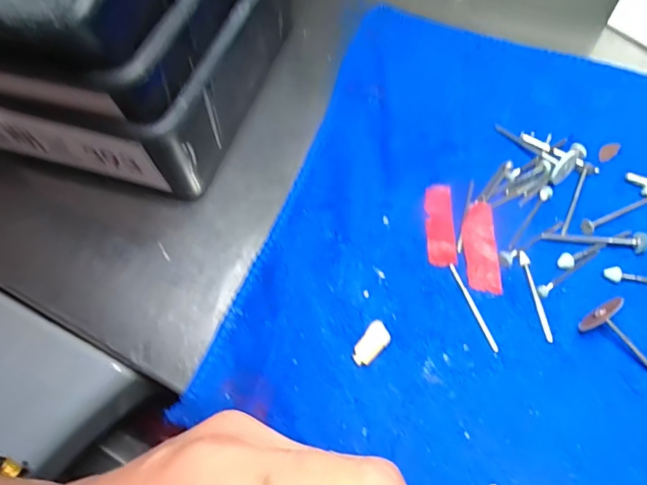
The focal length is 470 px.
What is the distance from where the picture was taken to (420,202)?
242mm

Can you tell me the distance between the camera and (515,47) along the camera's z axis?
0.957ft

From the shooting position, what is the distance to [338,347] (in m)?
0.209

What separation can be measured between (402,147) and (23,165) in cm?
23.5

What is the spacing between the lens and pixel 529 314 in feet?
0.691

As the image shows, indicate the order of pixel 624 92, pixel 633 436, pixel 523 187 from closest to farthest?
1. pixel 633 436
2. pixel 523 187
3. pixel 624 92

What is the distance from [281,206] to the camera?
0.245 m

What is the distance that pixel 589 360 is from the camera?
19.9 cm

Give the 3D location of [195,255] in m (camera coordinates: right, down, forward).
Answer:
(-0.063, 0.007, 0.234)

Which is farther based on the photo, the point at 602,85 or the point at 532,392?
the point at 602,85

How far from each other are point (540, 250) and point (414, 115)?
10.3 centimetres

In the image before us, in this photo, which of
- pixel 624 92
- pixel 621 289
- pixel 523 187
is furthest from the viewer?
pixel 624 92

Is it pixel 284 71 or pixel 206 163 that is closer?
pixel 206 163

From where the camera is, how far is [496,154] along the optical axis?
0.829ft

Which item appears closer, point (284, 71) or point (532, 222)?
point (532, 222)

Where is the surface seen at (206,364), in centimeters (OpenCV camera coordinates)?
(-5.1, 5.4, 20.8)

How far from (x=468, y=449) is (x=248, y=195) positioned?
15.8 cm

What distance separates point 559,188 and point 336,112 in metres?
0.127

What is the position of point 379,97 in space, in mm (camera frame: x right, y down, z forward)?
(33, -85, 274)

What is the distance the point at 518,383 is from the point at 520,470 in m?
0.033

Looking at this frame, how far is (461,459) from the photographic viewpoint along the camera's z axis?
185 millimetres

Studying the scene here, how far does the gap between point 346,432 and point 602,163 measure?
0.191 meters

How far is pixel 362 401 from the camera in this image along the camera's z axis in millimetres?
198
